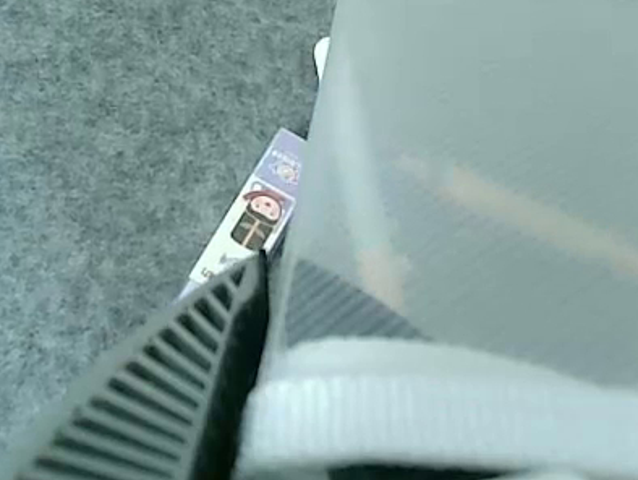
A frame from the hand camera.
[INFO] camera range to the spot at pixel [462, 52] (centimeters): 17.7
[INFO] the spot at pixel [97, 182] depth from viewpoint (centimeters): 21.1
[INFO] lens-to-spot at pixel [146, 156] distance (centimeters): 21.2
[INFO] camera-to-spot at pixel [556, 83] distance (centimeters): 17.5
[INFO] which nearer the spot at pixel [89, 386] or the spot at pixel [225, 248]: spot at pixel [89, 386]
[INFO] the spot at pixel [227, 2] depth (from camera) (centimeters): 21.9
